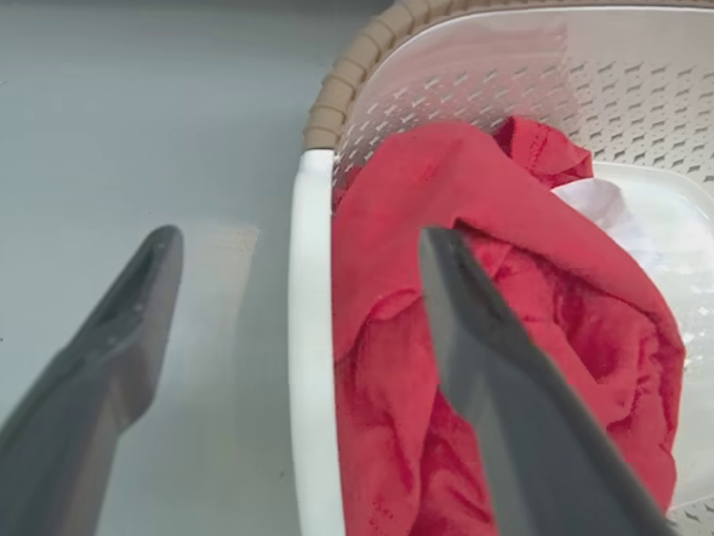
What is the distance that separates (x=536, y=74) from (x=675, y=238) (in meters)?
0.18

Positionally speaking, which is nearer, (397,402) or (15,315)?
(397,402)

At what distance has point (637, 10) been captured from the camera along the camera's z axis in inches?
7.84

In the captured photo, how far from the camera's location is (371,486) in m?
0.19

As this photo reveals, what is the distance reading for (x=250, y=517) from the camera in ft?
0.94

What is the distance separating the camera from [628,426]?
8.50 inches

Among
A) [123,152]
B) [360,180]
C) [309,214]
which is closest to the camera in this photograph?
[309,214]

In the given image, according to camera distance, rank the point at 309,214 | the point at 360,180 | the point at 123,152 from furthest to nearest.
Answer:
the point at 123,152 > the point at 360,180 > the point at 309,214

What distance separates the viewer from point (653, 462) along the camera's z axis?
212mm

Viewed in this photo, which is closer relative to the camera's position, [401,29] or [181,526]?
[401,29]

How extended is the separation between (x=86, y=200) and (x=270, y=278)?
102mm

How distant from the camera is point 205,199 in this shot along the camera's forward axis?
0.995 ft

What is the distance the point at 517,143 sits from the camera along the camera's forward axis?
0.27m

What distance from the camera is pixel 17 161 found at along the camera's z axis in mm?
280

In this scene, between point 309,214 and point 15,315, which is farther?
point 15,315

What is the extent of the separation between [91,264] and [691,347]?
1.094ft

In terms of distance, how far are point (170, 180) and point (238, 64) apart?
0.08 m

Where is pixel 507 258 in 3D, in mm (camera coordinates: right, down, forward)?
(49, -3, 199)

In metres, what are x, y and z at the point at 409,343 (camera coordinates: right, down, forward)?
(0.016, 0.024, 0.193)

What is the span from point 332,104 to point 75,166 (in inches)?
7.26

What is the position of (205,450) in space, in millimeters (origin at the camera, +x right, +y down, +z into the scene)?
(-73, 88, 285)

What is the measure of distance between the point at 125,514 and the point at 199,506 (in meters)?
0.03

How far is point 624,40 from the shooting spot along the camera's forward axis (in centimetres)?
21.8
